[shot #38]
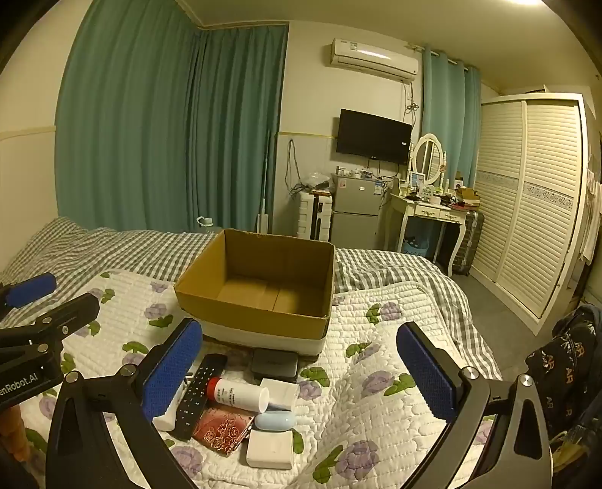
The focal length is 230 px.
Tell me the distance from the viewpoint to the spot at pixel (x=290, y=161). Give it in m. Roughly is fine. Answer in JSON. {"estimate_m": 2.2}
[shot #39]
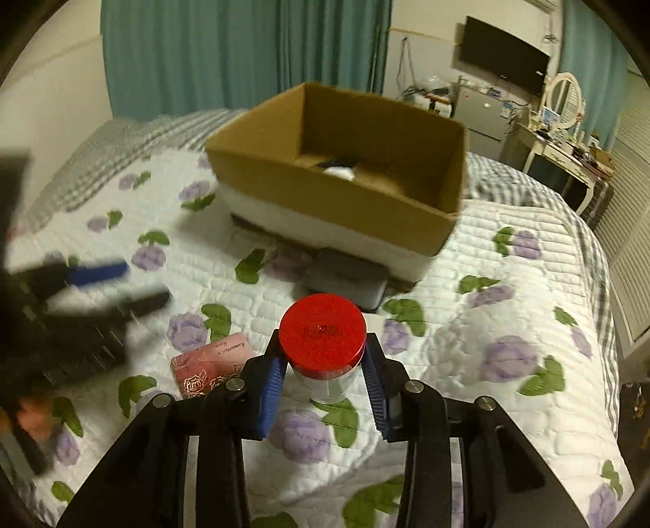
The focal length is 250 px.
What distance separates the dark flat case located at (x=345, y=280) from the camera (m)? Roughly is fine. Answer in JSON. {"estimate_m": 0.2}
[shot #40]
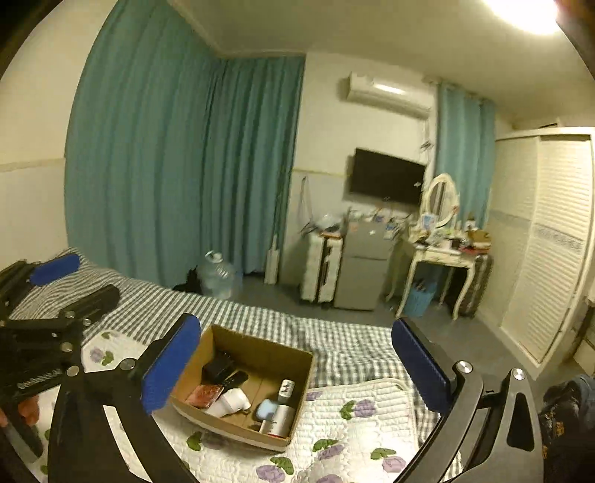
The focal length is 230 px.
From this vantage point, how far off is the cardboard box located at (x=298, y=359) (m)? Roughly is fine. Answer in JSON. {"estimate_m": 0.4}
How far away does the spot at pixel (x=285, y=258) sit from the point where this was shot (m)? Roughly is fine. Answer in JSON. {"estimate_m": 2.4}
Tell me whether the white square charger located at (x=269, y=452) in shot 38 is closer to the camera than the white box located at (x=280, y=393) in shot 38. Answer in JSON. {"estimate": true}
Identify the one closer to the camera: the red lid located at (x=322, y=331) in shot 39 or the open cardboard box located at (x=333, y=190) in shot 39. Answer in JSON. {"estimate": "red lid"}
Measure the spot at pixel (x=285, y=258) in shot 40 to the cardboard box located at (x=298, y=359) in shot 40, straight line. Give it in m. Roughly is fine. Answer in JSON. {"estimate_m": 2.0}
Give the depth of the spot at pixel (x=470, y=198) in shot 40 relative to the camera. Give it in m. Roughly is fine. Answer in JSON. {"estimate_m": 1.9}
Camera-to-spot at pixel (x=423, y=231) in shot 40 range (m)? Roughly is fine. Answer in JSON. {"estimate_m": 1.9}
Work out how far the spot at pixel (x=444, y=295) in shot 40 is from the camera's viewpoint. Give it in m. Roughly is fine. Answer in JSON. {"estimate_m": 2.1}
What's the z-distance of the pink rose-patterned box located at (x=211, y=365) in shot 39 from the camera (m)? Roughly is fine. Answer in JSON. {"estimate_m": 0.2}
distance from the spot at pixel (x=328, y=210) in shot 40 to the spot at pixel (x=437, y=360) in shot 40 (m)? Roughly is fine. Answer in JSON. {"estimate_m": 2.2}
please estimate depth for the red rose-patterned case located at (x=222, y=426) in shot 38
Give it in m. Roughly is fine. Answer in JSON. {"estimate_m": 0.2}
